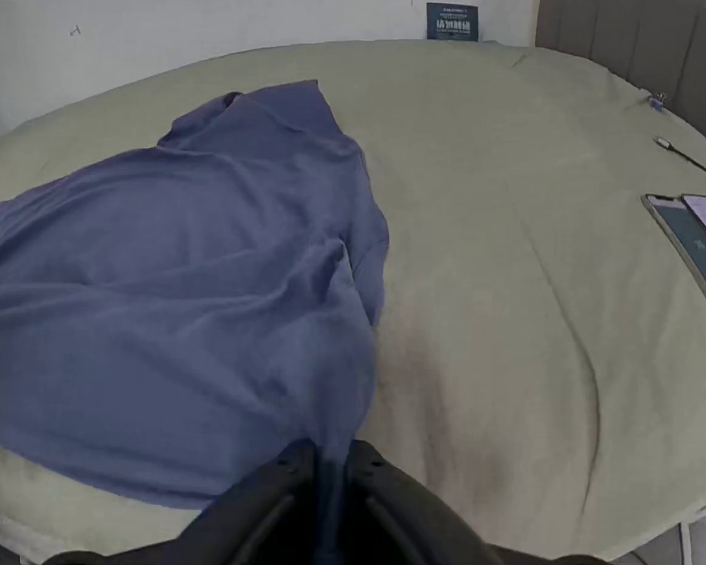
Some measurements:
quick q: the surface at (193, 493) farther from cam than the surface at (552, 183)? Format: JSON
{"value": false}
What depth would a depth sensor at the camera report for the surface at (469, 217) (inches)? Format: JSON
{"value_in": 9.8}
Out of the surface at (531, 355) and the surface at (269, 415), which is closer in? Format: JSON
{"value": "surface at (269, 415)"}
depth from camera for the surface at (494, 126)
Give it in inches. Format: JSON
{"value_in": 13.9}
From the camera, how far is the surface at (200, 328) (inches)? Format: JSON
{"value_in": 6.3}
